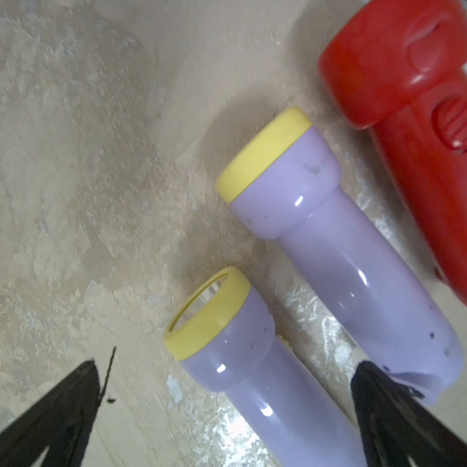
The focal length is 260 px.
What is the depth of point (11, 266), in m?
0.160
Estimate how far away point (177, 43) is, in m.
0.133
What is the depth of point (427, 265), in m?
0.131
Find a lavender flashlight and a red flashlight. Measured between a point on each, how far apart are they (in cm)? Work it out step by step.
Lavender flashlight: at (276, 185), depth ≈ 9.7 cm
Red flashlight: at (401, 88), depth ≈ 9.1 cm
Difference across the image ≈ 5.2 cm
Depth difference = 9.7 - 9.1 = 0.6 cm
Total distance = √(difference across the image² + depth difference²) = √(5.2² + 0.6²) = 5.2 cm
